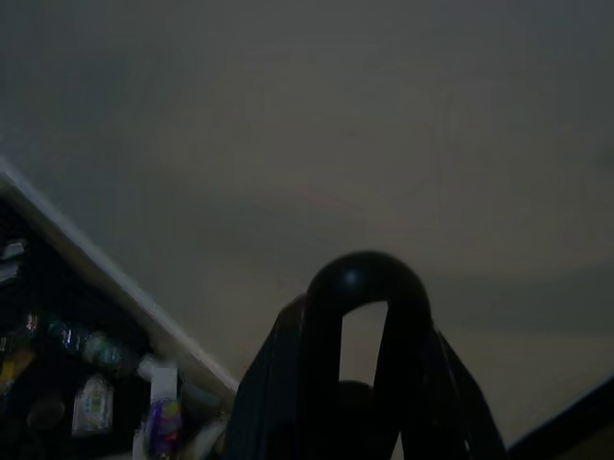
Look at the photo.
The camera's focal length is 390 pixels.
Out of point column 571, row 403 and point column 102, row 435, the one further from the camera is point column 102, row 435.
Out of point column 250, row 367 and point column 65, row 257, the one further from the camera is point column 65, row 257.
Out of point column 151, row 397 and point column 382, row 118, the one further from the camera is point column 151, row 397.
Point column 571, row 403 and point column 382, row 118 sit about 37 cm from each other.
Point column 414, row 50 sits 38 cm from the camera.
